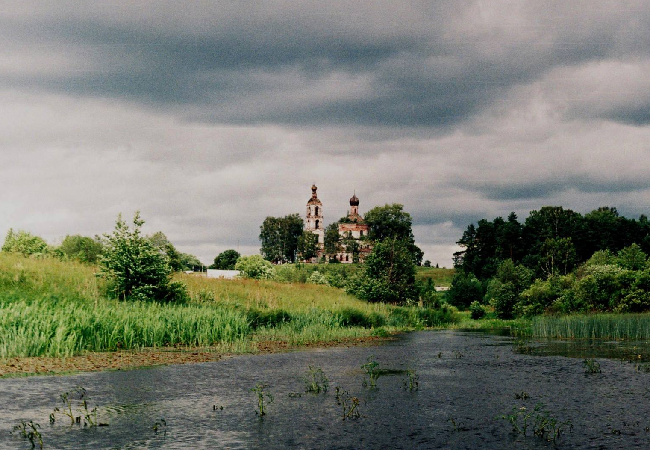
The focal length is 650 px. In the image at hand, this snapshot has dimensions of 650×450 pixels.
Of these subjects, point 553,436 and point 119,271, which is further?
point 119,271

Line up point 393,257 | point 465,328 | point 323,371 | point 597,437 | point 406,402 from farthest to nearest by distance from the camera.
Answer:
point 393,257, point 465,328, point 323,371, point 406,402, point 597,437

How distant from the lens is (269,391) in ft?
49.4

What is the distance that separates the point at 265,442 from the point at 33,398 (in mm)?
5959

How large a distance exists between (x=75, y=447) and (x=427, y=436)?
5.52 meters

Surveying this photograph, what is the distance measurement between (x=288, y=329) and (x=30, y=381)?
1745cm

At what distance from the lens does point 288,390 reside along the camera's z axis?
49.9 ft

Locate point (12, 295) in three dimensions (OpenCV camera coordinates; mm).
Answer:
(-12585, 2832, 26123)

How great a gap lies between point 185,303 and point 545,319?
77.3 ft

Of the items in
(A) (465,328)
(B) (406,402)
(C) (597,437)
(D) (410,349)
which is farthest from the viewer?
(A) (465,328)

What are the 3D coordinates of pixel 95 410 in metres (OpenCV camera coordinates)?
(-4.09, 3.31, 11.61)

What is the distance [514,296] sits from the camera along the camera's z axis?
7401cm

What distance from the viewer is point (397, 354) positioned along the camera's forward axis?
86.3ft

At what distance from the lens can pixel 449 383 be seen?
17.4 metres

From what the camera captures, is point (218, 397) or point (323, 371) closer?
point (218, 397)

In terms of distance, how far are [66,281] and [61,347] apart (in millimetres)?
12533

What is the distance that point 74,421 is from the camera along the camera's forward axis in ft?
36.8

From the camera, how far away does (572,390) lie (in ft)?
52.7

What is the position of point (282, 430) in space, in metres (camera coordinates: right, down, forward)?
(-0.73, 3.48, 11.07)

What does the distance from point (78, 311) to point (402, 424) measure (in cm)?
1520

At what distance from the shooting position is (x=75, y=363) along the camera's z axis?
1873 centimetres

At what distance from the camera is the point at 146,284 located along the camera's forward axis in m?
32.7

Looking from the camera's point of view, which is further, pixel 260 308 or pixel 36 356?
pixel 260 308
